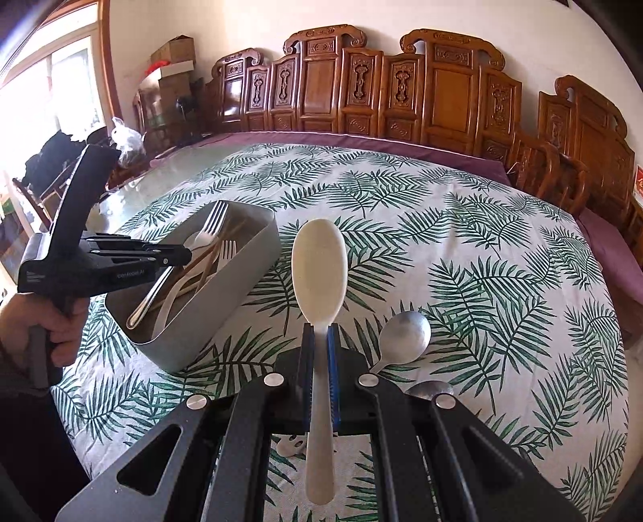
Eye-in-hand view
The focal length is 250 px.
**Question:** the spot at pixel [277, 268] or the box at [225, 305] nearer to camera
**Answer:** The box at [225, 305]

**Question:** Which one is closer to the lens, the fork at [211, 229] or the spot at pixel [246, 146], in this image?
**Answer:** The fork at [211, 229]

**Question:** Straight-line distance, the fork at [211, 229] to the box at [225, 305]? No need to be exact.
**Answer:** 12 cm

**Question:** Pick the farther one: the spot at pixel [500, 345] or the white plastic spoon at [319, 269].
**Answer:** The spot at pixel [500, 345]

**Question:** How far from the camera would you say the spot at pixel [401, 459] is? No need to be exact.
**Answer:** 4 cm

**Question:** From the camera, how far is the spot at pixel [374, 82]? No need to be exact.
**Answer:** 94 cm

